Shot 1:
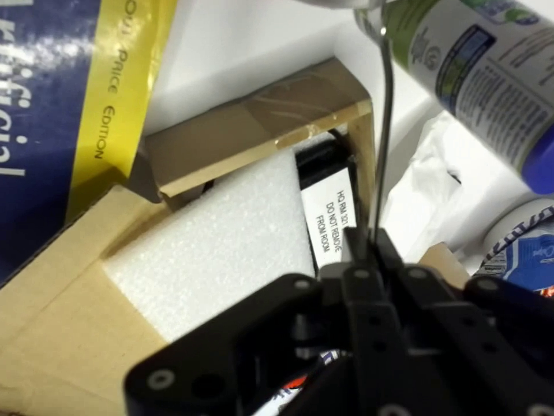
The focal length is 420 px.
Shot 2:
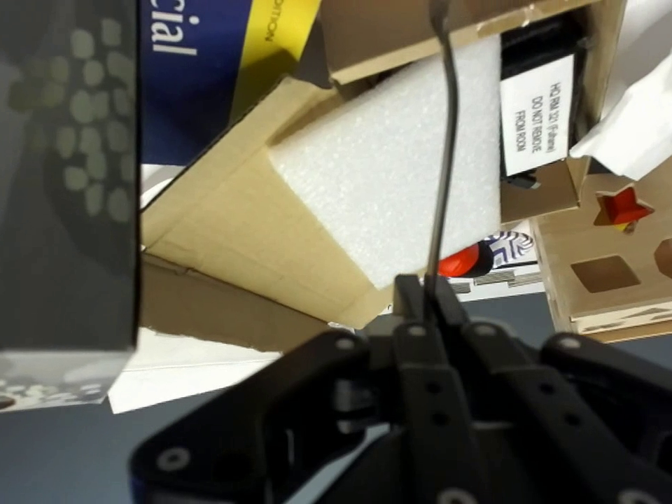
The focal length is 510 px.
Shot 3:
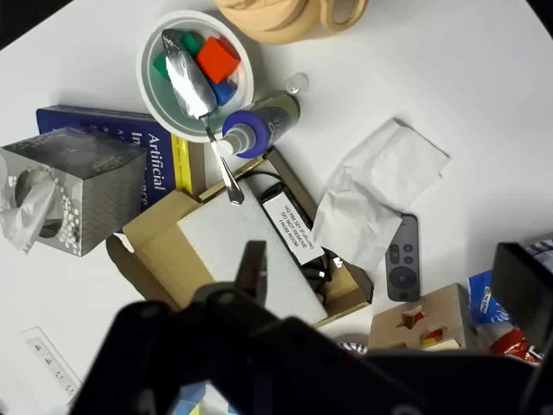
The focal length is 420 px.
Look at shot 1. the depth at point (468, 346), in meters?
0.088 m
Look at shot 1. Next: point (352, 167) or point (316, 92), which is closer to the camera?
Point (316, 92)
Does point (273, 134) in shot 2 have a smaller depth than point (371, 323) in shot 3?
Yes
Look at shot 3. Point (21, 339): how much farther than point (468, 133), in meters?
0.396 m
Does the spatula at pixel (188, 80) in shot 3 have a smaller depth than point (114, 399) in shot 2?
Yes
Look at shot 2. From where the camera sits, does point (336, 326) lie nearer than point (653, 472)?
No
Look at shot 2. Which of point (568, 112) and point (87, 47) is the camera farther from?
Point (568, 112)
